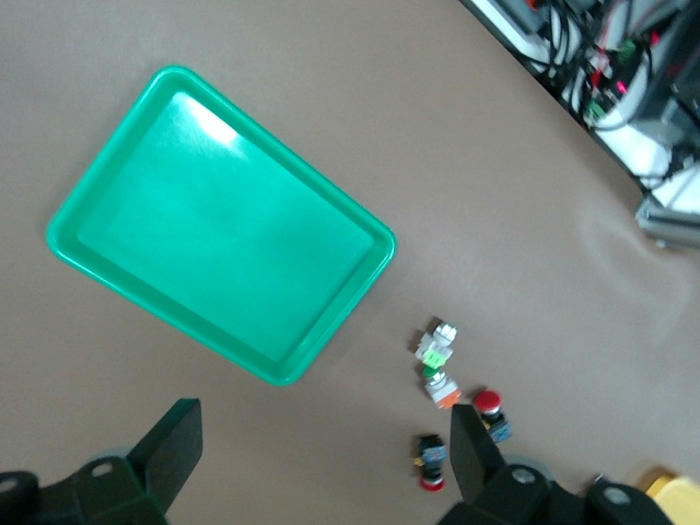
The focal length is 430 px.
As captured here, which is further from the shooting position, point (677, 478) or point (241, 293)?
point (677, 478)

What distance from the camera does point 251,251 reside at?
0.527m

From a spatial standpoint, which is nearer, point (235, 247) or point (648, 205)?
point (235, 247)

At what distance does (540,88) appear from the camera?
0.550 metres

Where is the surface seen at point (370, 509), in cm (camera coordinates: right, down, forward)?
(2.7, 38.6, 67.2)

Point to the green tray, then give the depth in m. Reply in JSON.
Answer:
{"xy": [219, 219], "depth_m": 0.510}

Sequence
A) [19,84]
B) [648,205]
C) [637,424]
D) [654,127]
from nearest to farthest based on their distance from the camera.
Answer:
[19,84]
[654,127]
[648,205]
[637,424]

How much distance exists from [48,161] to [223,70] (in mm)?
214

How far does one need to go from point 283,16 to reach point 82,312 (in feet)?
1.365

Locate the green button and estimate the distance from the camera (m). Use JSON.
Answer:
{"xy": [435, 348], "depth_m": 0.592}

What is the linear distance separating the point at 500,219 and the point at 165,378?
1.631ft

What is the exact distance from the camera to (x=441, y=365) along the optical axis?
0.632m

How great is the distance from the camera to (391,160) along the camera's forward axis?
535mm

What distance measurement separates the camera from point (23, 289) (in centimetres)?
48.4

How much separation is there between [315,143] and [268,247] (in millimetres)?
140

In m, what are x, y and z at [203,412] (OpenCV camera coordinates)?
(-0.202, 0.197, 0.569)

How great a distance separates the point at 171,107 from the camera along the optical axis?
1.535ft

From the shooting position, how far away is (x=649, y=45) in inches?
20.51

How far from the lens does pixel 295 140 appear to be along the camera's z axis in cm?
50.5
